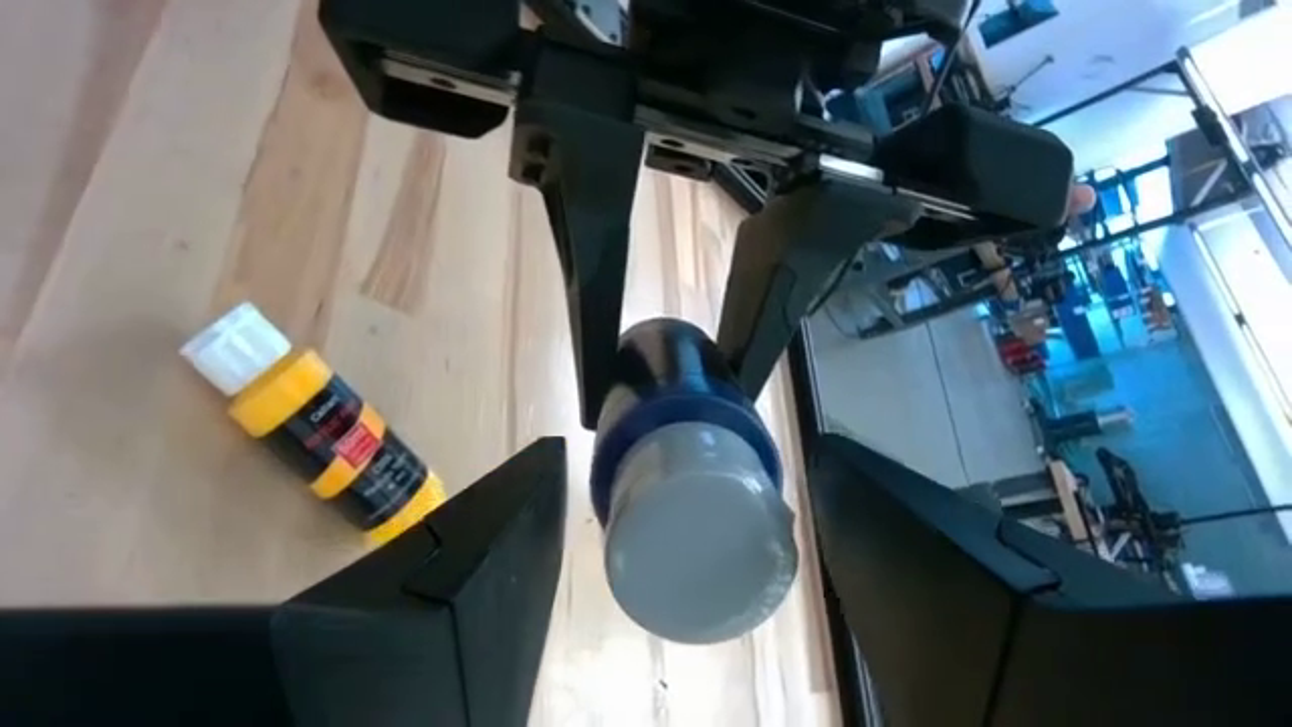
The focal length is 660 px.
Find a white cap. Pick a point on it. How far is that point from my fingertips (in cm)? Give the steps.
Where the fingertips would meet: pixel (709, 471), depth ≈ 10.9 cm
White cap: pixel (239, 346), depth ≈ 21.5 cm
Forward = object depth - fingertip depth = 21.5 - 10.9 = 10.6 cm
Right of the fingertips ≈ -14.3 cm
Down from the fingertips ≈ -2.2 cm
Distance = √(forward² + right² + down²) = √(10.6² + (-14.3)² + (-2.2)²) = 17.9 cm
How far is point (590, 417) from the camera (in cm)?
16.9
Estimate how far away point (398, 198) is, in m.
0.323
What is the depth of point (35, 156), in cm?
20.8
